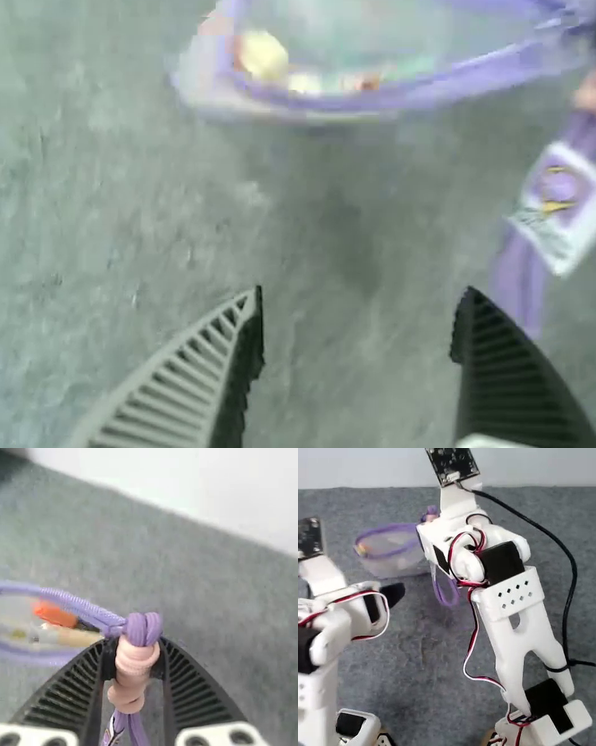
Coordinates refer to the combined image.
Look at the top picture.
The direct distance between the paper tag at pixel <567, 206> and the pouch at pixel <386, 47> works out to 26 centimeters.
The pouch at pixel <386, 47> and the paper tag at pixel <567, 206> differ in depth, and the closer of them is the paper tag.
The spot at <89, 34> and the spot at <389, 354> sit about 27 centimeters from each other.
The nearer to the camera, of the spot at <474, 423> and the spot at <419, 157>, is the spot at <474, 423>.
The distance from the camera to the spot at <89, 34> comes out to 32 centimeters.
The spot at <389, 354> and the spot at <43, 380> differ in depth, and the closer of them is the spot at <43, 380>.
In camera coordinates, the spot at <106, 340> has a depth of 29 centimeters.
